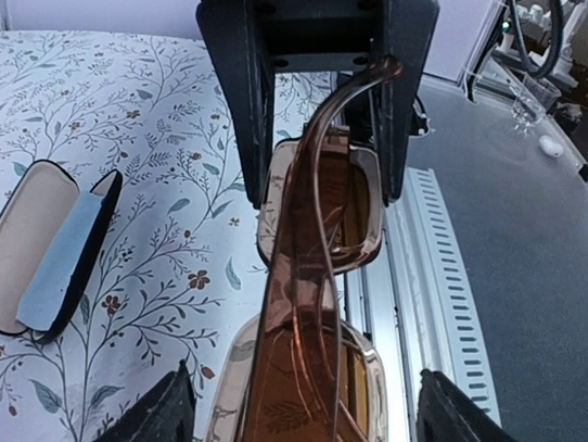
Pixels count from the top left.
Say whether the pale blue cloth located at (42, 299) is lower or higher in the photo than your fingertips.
higher

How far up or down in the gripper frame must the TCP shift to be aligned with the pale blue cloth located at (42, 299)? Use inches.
2.6 in down

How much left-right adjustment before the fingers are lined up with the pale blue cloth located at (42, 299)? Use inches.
7.4 in to the left

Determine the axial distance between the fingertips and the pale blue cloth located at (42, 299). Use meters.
about 0.101 m

